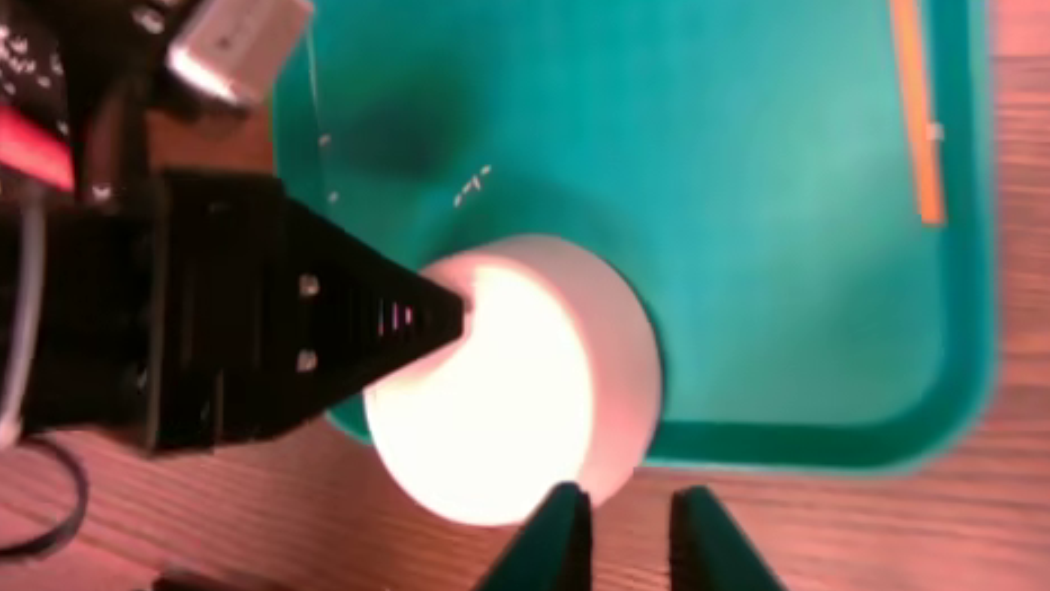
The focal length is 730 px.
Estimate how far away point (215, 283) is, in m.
0.174
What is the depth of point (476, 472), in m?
0.264
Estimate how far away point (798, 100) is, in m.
0.268
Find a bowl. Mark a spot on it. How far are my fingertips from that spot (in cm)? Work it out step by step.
Where the fingertips would meet: pixel (625, 524), depth ≈ 9.5 cm
Bowl: pixel (512, 407), depth ≈ 25.8 cm
Ahead = object depth - fingertip depth = 25.8 - 9.5 = 16.3 cm
Right of the fingertips ≈ -4.0 cm
Down from the fingertips ≈ 1.8 cm
Distance = √(ahead² + right² + down²) = √(16.3² + (-4.0)² + 1.8²) = 16.9 cm
